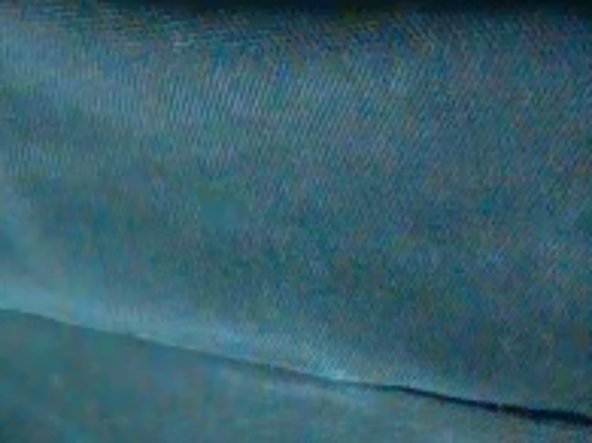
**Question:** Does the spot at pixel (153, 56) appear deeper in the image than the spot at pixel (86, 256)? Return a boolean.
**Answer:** False

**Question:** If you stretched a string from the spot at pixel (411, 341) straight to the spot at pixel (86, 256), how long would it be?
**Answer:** 60 mm.

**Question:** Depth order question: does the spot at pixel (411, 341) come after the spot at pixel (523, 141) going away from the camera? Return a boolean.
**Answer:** True

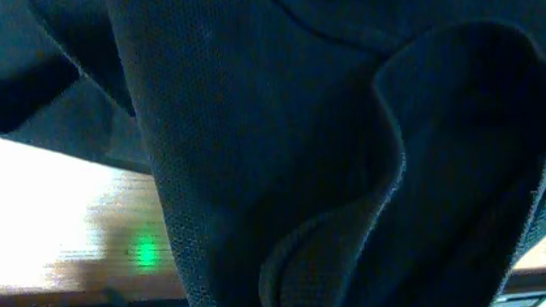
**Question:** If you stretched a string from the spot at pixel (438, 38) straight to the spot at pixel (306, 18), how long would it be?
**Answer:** 61 mm.

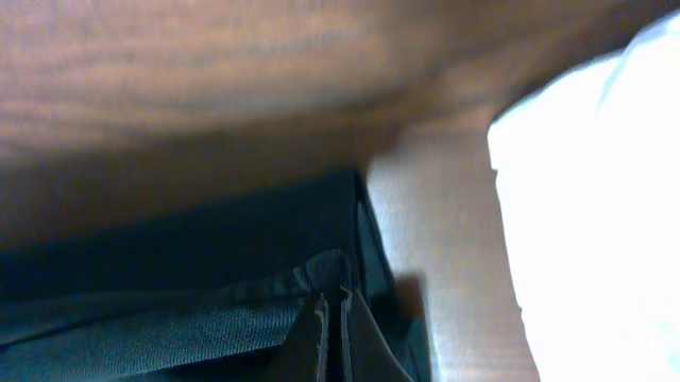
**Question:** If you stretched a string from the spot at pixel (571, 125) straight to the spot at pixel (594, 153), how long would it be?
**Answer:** 16 mm.

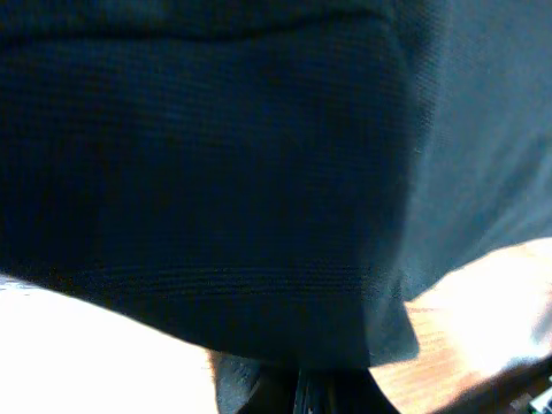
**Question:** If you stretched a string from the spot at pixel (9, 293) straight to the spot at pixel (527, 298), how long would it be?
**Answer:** 333 mm.

